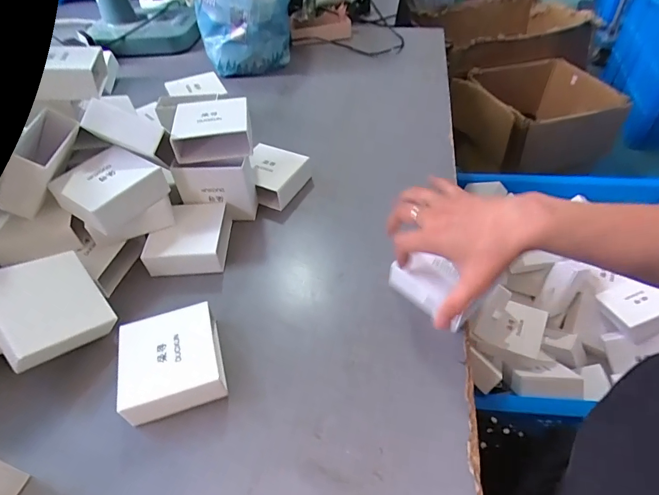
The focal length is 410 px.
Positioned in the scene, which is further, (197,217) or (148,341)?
(197,217)

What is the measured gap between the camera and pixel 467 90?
5.411ft

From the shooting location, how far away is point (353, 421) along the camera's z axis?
1.232 feet

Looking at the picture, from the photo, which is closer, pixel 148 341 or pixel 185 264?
pixel 148 341

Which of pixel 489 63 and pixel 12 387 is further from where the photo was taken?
pixel 489 63

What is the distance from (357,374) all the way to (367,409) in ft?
0.12

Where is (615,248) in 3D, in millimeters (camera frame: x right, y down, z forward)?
(238, 1, 338)

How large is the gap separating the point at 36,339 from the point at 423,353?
1.225 ft

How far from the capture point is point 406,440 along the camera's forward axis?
36.4cm

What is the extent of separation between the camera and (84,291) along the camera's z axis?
42.7 centimetres

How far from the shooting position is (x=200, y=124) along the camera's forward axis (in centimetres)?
50.9

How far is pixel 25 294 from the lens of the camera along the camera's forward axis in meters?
0.39

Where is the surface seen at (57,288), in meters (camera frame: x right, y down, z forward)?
(-0.276, 0.041, 0.410)

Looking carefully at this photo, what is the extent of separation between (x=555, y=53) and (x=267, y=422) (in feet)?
6.52

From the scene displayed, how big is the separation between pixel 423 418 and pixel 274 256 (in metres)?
0.25

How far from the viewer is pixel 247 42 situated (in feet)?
2.75

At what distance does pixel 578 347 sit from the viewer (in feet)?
2.35

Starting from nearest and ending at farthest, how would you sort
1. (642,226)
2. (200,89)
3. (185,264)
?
1. (642,226)
2. (185,264)
3. (200,89)

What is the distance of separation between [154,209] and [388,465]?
0.39 metres

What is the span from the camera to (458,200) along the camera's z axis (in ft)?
1.25

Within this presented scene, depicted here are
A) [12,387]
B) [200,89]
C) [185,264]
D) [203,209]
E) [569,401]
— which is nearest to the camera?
[12,387]

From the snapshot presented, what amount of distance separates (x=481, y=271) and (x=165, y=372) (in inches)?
11.79

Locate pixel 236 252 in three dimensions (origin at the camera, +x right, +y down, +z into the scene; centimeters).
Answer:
(-12.0, 0.6, 52.3)
